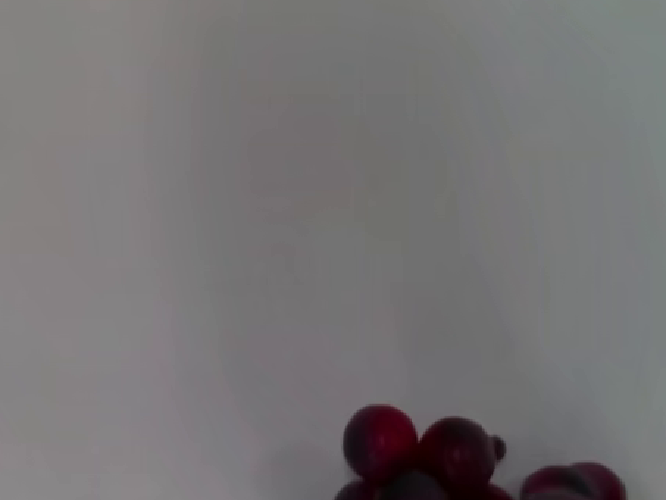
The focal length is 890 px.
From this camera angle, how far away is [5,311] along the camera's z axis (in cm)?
27.0

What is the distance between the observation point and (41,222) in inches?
10.96

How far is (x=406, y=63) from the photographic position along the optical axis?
0.285m

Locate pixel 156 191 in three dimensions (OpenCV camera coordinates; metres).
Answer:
(-0.055, -0.018, 0.278)

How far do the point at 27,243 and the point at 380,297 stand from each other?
110 millimetres

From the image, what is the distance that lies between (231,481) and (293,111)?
0.377 ft

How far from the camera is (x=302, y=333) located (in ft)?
0.848

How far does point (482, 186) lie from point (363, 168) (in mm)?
36

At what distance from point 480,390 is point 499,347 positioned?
0.013 meters

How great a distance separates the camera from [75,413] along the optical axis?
0.842 feet

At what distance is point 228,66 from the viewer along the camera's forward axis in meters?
0.291

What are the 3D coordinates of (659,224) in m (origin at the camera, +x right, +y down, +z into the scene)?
(0.094, -0.007, 0.259)

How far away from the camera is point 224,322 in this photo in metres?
0.262

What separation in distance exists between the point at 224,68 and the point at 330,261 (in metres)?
0.076

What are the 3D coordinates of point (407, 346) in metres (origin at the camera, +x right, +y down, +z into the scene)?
(0.021, 0.027, 0.254)

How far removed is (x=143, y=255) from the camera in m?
0.271

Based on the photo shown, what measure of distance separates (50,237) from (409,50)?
127mm

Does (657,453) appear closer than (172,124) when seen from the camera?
Yes

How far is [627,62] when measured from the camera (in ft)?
0.911
